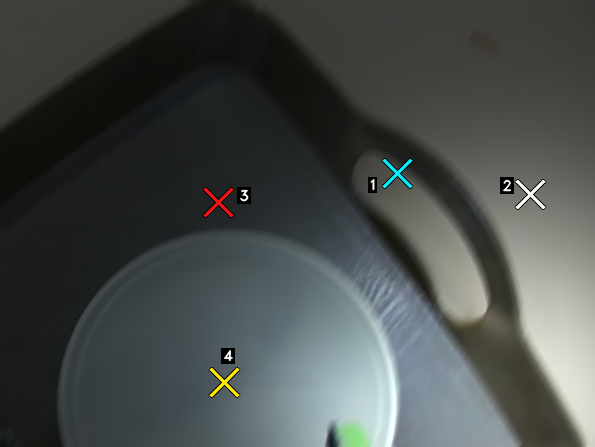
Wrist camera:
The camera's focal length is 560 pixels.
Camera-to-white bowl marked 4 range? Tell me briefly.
Maybe 0.218 m.
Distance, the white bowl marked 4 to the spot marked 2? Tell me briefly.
About 0.172 m.
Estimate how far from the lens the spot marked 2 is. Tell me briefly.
The camera is 0.263 m from the spot marked 2.
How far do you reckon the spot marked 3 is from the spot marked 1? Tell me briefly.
Roughly 0.083 m in a straight line.
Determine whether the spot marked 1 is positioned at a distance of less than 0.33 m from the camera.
yes
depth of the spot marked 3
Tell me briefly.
That's 0.246 m.
